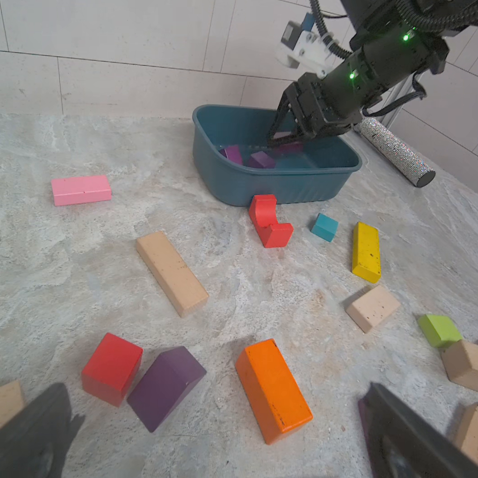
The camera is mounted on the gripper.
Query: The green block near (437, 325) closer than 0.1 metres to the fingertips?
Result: No.
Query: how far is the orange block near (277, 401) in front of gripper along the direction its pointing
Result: Around 7 centimetres.
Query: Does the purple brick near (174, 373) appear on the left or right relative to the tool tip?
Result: Left.
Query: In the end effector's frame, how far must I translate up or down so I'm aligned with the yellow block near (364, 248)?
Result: 12 centimetres down.
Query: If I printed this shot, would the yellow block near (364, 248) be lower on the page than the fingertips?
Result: No.
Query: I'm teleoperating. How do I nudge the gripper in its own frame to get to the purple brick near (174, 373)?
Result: 3 centimetres to the left / 10 centimetres down / 8 centimetres forward.
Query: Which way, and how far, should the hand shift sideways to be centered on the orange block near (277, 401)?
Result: 4 centimetres to the right.
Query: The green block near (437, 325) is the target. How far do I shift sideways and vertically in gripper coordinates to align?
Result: 23 centimetres to the right / 16 centimetres down.
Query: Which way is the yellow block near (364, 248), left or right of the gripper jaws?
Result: Right.
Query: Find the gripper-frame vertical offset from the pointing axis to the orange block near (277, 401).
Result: 12 centimetres down.
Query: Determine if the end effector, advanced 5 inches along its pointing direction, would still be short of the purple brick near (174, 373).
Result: No.
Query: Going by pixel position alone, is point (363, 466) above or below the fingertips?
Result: Below.
